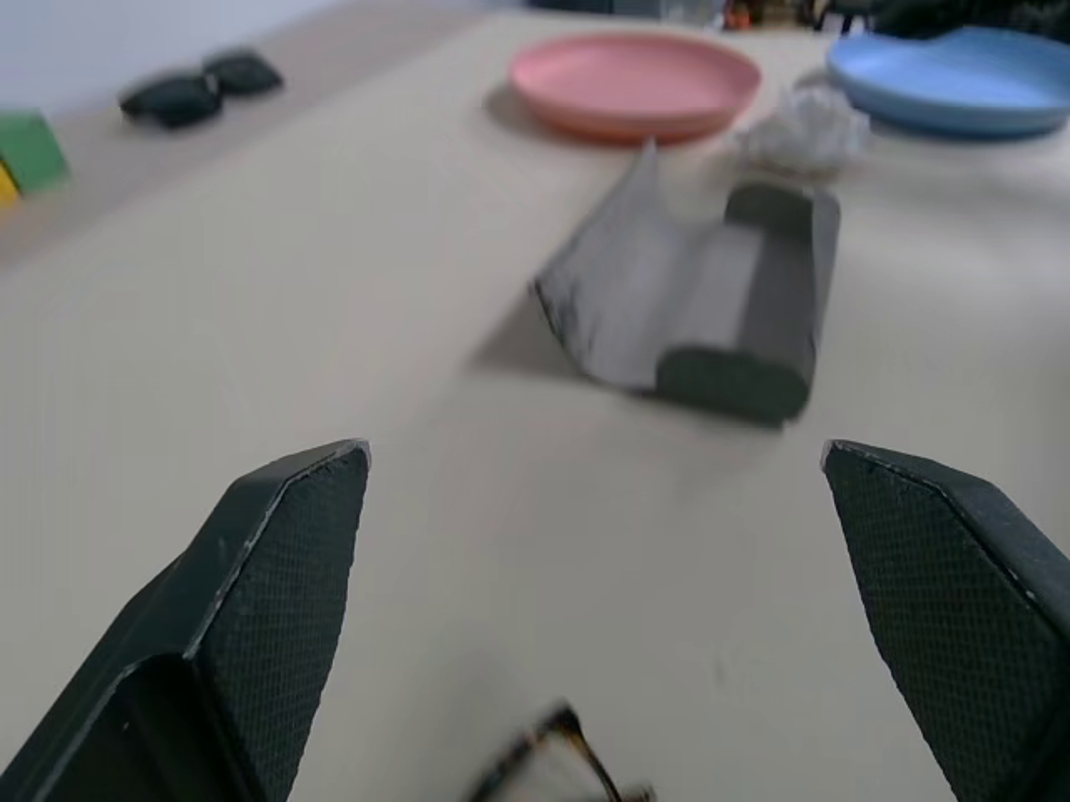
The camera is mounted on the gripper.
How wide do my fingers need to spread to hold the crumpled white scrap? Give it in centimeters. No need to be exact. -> 6 cm.
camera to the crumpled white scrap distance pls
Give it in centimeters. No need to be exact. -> 40 cm.
